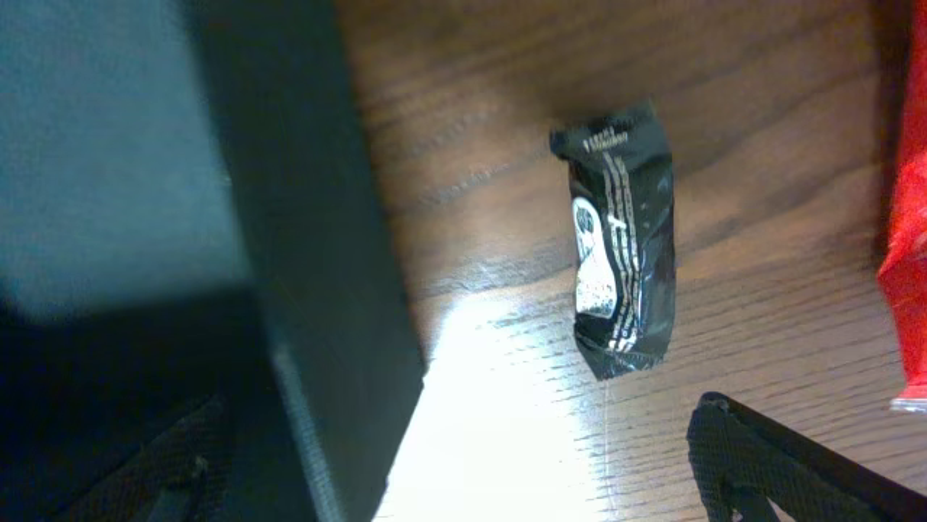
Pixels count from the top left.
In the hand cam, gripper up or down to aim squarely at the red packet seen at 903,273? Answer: up
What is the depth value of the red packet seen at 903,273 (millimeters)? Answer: 131
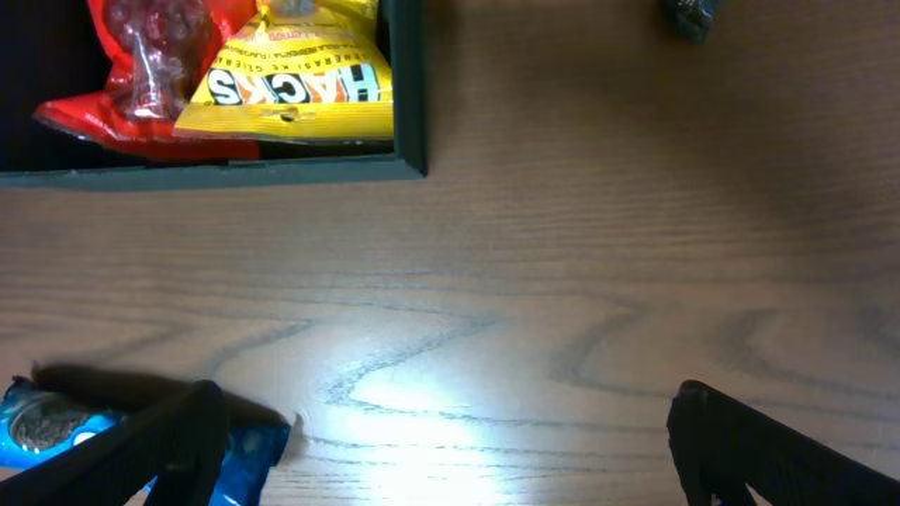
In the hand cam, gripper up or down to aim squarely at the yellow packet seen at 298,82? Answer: up
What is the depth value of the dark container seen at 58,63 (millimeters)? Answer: 245
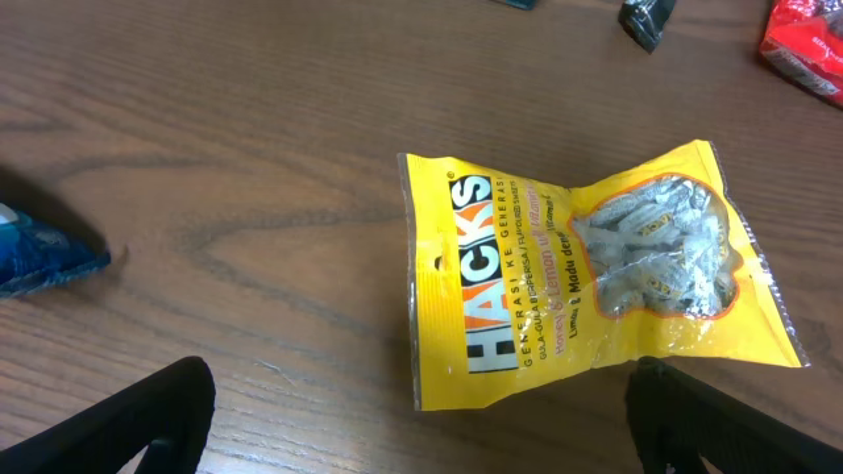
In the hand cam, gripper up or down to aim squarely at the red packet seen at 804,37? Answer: up
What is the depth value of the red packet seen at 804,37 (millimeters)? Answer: 245
